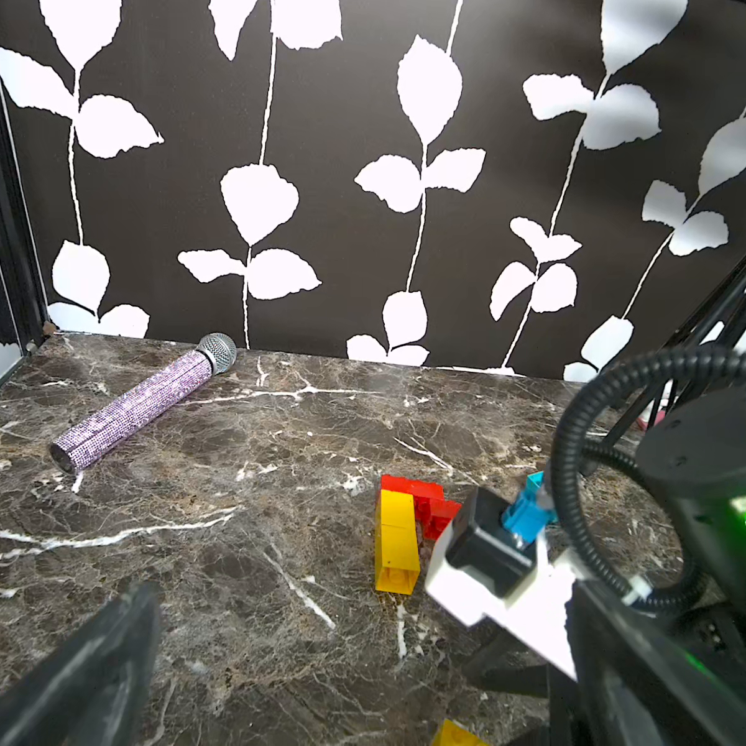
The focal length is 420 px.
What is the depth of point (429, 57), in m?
0.50
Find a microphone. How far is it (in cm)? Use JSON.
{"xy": [145, 402], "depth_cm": 44.0}
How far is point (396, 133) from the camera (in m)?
0.54
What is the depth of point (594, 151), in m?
0.57
